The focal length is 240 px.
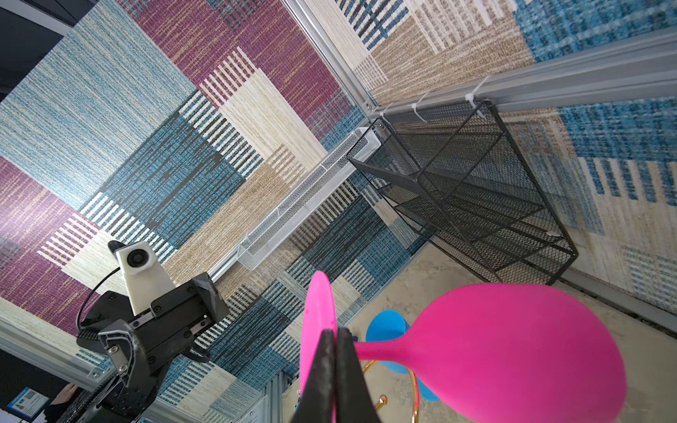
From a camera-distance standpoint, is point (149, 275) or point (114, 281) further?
point (114, 281)

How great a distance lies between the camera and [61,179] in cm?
54.5

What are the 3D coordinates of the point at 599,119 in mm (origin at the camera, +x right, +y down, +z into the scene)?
(280, -89, 252)

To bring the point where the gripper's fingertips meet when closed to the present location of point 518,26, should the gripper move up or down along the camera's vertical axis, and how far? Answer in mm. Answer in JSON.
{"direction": "up", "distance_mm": 224}

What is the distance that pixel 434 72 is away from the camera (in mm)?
381

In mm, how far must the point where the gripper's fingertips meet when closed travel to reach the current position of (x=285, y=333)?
784

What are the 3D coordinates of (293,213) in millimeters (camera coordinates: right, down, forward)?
(-105, 10, 610)

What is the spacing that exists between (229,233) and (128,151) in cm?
29.2

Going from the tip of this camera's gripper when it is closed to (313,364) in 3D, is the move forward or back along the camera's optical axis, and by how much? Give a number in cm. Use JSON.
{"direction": "back", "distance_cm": 2.0}

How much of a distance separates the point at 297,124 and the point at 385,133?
9.15 inches

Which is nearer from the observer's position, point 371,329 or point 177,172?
point 371,329

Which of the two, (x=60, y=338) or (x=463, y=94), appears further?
(x=60, y=338)

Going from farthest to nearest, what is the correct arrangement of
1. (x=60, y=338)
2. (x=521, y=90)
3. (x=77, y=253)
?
(x=60, y=338) > (x=77, y=253) > (x=521, y=90)

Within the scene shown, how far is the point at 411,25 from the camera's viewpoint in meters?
0.344

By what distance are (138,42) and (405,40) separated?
0.567 metres

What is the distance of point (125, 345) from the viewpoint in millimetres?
261

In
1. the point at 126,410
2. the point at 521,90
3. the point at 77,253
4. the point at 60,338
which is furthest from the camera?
the point at 60,338

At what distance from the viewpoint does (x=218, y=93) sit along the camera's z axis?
578mm

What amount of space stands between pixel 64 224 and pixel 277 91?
0.591 meters

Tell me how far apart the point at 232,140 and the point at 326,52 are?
1.034 ft

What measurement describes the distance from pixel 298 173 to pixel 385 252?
1.231 feet

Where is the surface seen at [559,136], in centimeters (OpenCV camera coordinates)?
(28.3, -8.5, 29.9)

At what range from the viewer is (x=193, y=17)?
0.532 meters

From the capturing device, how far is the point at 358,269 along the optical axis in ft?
2.584

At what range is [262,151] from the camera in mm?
634

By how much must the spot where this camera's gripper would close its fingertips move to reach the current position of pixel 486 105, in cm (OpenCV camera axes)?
(17.8, -16.3, 18.2)

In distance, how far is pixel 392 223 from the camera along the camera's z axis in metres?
0.774
